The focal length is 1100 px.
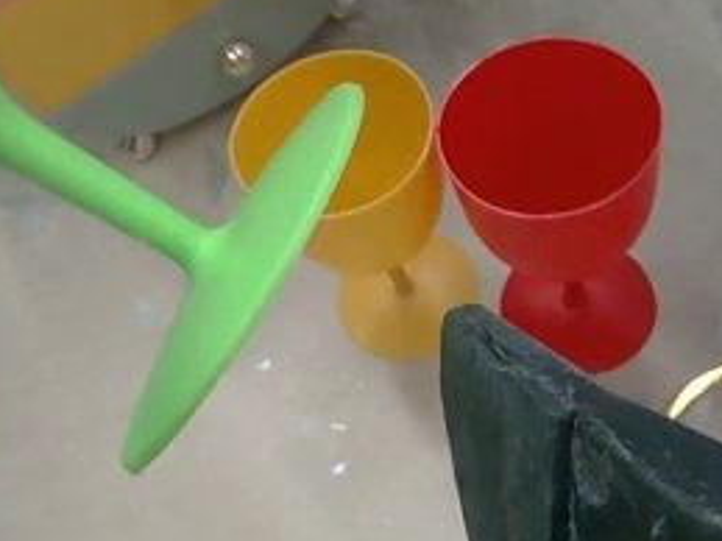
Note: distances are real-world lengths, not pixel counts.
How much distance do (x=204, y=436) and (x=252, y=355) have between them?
0.051 metres

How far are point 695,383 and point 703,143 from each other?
0.132 metres

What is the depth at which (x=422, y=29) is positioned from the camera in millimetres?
668

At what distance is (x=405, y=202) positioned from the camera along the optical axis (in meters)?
0.442

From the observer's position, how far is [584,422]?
105 mm

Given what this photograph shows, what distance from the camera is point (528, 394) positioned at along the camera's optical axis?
4.50 inches

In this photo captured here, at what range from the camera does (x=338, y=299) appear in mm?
603

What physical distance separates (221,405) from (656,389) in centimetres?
22.0

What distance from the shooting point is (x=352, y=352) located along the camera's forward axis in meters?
0.587

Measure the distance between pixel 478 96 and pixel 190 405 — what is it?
0.318 m

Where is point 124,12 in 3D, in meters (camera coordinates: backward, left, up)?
(-0.557, 0.124, 0.135)

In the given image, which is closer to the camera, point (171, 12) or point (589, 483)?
point (589, 483)

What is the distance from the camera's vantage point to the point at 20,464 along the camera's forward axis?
60.3 centimetres

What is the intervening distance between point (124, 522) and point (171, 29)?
0.874ft

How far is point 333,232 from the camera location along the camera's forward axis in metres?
0.448

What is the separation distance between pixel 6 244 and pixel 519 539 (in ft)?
1.983

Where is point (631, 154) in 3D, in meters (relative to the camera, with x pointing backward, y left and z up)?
(-0.443, -0.104, 0.046)

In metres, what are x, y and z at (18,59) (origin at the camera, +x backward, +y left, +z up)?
(-0.543, 0.177, 0.109)

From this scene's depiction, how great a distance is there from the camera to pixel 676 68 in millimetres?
617
